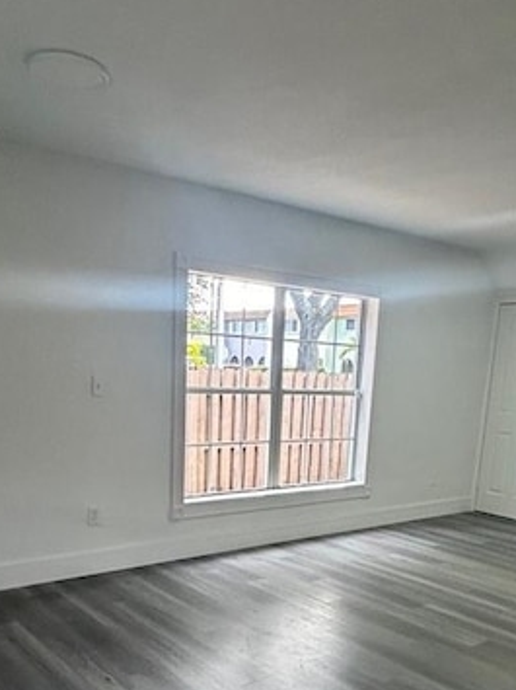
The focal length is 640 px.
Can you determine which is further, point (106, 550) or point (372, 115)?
point (106, 550)

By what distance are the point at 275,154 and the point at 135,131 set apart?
724mm

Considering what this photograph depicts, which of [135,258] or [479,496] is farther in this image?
[479,496]

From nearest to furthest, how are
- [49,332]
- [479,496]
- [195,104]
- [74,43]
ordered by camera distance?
[74,43] < [195,104] < [49,332] < [479,496]

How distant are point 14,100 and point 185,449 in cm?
218

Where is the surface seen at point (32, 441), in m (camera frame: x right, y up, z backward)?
(-1.32, -0.60, -3.72)

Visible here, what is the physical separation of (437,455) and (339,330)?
1.65 metres

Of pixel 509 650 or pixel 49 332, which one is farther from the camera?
pixel 49 332

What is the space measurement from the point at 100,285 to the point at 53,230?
1.22ft

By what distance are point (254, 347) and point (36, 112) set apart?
2115 millimetres

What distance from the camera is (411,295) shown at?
19.1ft

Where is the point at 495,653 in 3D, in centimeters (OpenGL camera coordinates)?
(120, -154, -290)

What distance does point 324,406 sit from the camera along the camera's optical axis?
17.6 ft

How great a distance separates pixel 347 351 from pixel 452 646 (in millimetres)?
2933

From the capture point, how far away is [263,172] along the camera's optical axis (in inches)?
162

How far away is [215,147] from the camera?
12.1 feet

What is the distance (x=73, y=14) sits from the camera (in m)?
2.48

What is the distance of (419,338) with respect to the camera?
5888 millimetres

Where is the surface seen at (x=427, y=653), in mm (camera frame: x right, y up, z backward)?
(841, -1514, -2852)

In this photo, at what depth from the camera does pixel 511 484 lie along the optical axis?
6176 mm

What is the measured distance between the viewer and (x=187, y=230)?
443cm

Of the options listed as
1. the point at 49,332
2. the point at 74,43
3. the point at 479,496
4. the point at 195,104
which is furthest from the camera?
the point at 479,496

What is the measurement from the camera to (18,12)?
2490 millimetres
